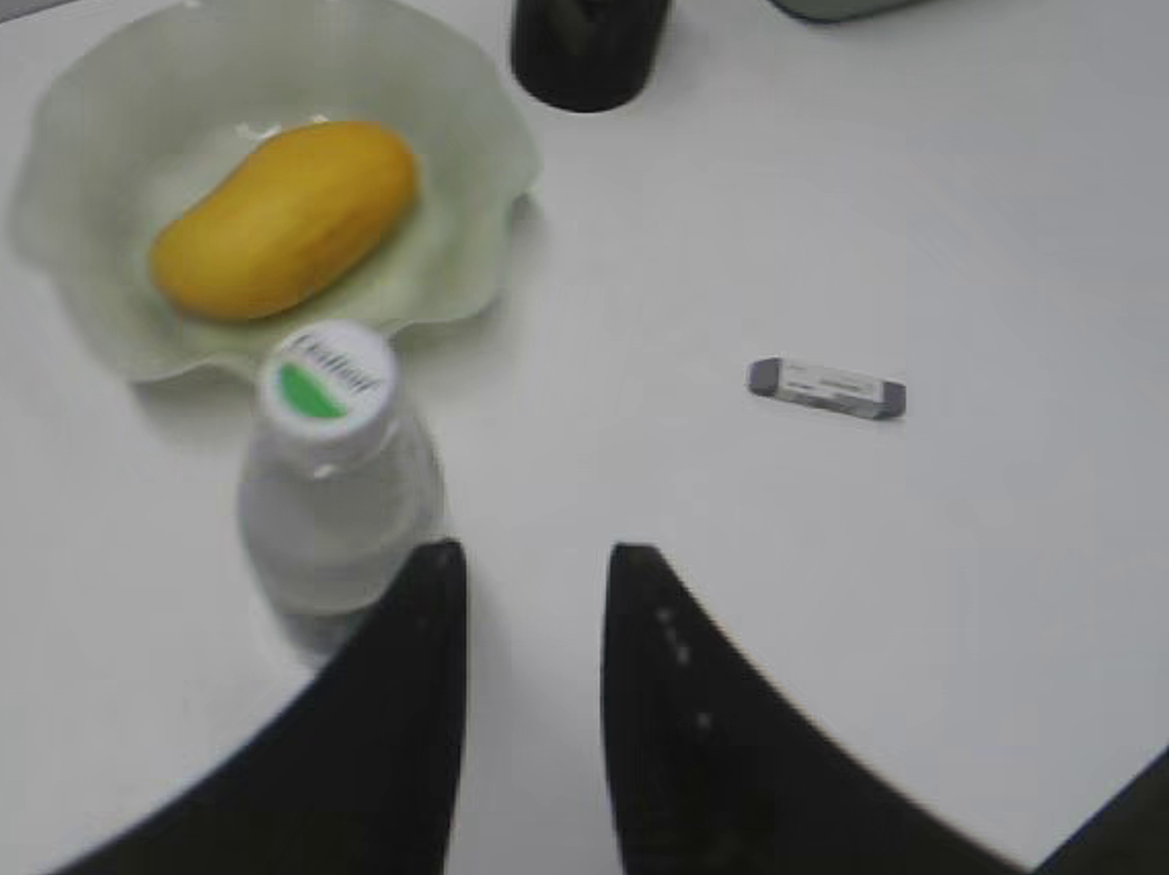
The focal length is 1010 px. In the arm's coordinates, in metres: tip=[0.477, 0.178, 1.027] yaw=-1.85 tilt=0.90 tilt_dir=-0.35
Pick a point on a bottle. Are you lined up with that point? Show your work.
Bottle: at (340, 491)
Where the gripper would land if lowered vertically: (453, 836)
Offset right in the image ≈ -0.038 m
Offset up in the image ≈ 0.069 m
Image right, in the arm's axes = (cos(yaw), sin(yaw)) = (cos(-1.85), sin(-1.85)) = (-0.276, -0.961)
Image up, in the arm's axes = (-sin(yaw), cos(yaw)) = (0.961, -0.276)
Move = offset right × image right + offset up × image up = -0.038 × (-0.276, -0.961) + 0.069 × (0.961, -0.276) = (0.077, 0.017) m
Goal = tip + move = (0.477, 0.178) + (0.077, 0.017) = (0.554, 0.195) m
Length of the move = √(0.077² + 0.017²) = 0.079 m
Lined up (within 0.02 m)? 0.079 ≥ 0.02, so no
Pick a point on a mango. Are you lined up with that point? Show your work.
Mango: at (313, 200)
Where the gripper would land if lowered vertically: (453, 836)
Offset right in the image ≈ -0.069 m
Offset up in the image ≈ 0.230 m
Image right, in the arm's axes = (cos(yaw), sin(yaw)) = (cos(-1.85), sin(-1.85)) = (-0.276, -0.961)
Image up, in the arm's axes = (-sin(yaw), cos(yaw)) = (0.961, -0.276)
Move = offset right × image right + offset up × image up = -0.069 × (-0.276, -0.961) + 0.230 × (0.961, -0.276) = (0.240, 0.003) m
Goal = tip + move = (0.477, 0.178) + (0.240, 0.003) = (0.717, 0.181) m
Length of the move = √(0.240² + 0.003²) = 0.240 m
Lined up (within 0.02 m)? 0.240 ≥ 0.02, so no
